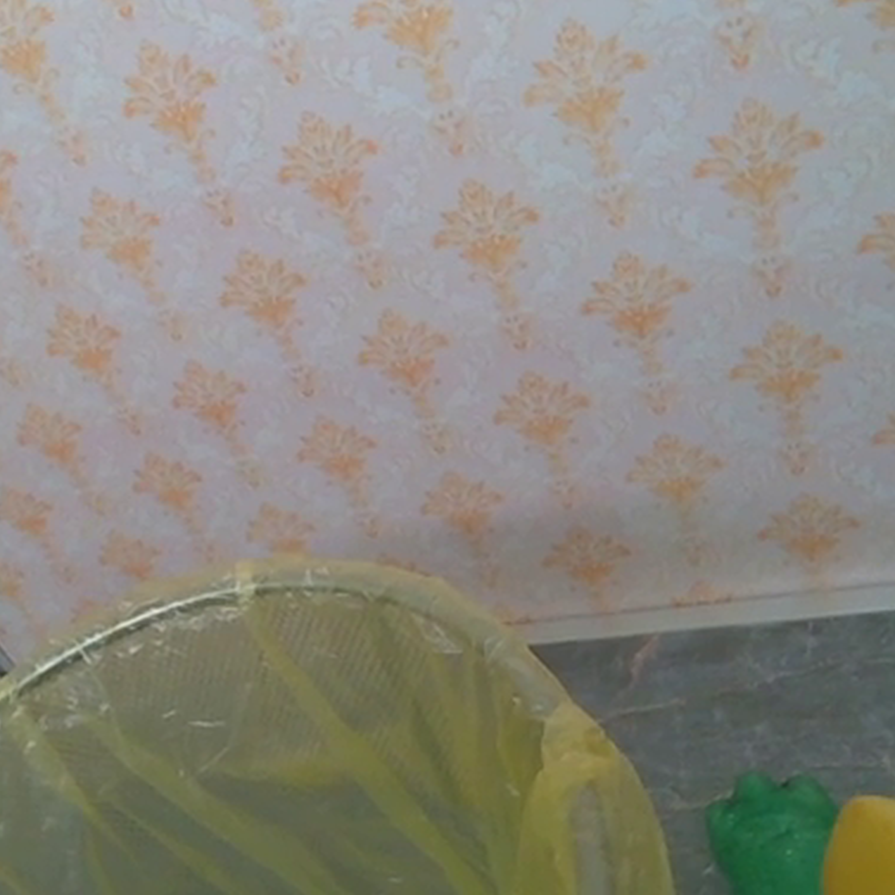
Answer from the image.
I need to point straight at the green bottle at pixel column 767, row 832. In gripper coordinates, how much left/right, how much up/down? right by 19 centimeters, down by 26 centimeters
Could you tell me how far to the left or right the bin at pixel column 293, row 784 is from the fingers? left by 3 centimeters
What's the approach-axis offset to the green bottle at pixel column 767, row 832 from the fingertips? 25 centimeters
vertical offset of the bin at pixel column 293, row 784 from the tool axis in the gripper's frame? down by 20 centimeters
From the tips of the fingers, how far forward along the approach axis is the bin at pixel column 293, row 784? 22 centimeters
